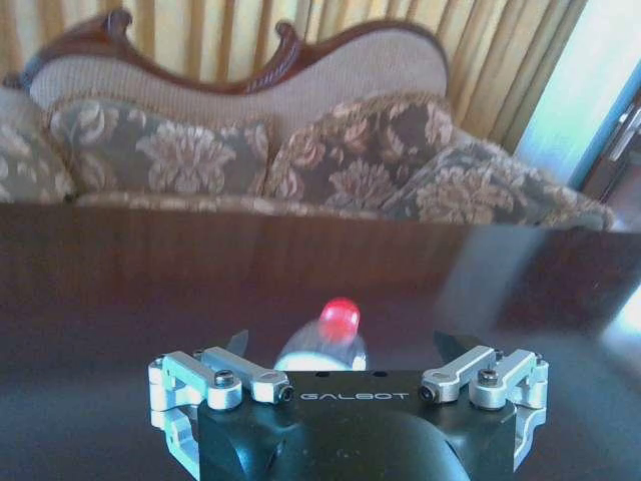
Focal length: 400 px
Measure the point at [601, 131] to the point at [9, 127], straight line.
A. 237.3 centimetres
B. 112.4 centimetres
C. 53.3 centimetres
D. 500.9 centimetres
A

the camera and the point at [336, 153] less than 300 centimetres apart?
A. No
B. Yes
B

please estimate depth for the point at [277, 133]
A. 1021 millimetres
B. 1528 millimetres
B

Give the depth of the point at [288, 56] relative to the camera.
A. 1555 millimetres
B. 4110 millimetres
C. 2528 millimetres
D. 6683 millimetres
A

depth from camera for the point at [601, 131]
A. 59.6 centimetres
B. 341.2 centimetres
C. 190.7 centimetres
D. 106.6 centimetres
C

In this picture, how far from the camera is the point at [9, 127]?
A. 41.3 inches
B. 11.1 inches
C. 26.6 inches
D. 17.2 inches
A

